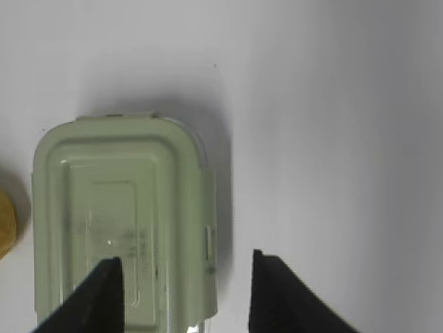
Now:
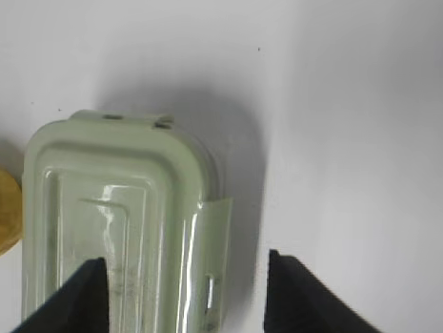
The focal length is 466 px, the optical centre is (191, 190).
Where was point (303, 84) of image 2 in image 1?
[252, 85]
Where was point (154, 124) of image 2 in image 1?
[151, 116]
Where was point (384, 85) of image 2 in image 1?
[310, 80]
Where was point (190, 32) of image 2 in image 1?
[158, 55]
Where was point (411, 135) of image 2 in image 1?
[333, 114]
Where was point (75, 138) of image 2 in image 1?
[85, 134]
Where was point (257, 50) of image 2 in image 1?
[214, 63]
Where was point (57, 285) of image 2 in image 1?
[72, 263]
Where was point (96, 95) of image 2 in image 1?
[79, 112]
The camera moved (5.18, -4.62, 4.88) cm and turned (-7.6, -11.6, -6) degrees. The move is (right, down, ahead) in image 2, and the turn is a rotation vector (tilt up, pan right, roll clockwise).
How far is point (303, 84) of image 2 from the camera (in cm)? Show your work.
Match in image 1: (252, 85)
Lens distortion: small
Corrected for the turn = (252, 85) rotated by (7.6, 11.6, 6) degrees = (372, 23)
Shift in x = 372 - 303 = 69 px
Pixels from centre = 372 - 191 = 181 px
Depth = (focal length * move right - pixels from centre * move ahead) / shift = (466 * 5.18 - 181 * 4.88) / 69 = (2413.88 - 883.28) / 69 = 1530.6 / 69 = 22.2 cm
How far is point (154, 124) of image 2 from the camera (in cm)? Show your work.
Match in image 1: (151, 116)
Lens distortion: small
Corrected for the turn = (151, 116) rotated by (7.6, 11.6, 6) degrees = (258, 51)
Shift in x = 258 - 154 = 104 px
Pixels from centre = 258 - 191 = 67 px
Depth = (focal length * move right - pixels from centre * move ahead) / shift = (466 * 5.18 - 67 * 4.88) / 104 = (2413.88 - 326.96) / 104 = 2086.92 / 104 = 20.1 cm
